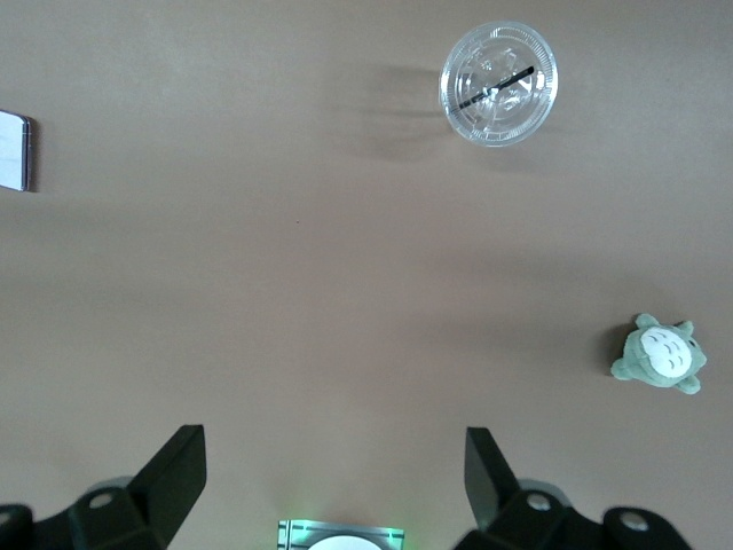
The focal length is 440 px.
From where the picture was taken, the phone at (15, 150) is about 0.512m away.
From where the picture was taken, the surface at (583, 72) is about 0.497m away.
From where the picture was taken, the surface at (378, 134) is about 0.518m away.
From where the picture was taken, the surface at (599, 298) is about 0.578m away.
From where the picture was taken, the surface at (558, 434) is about 0.639m away.
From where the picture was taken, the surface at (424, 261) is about 0.563m away.
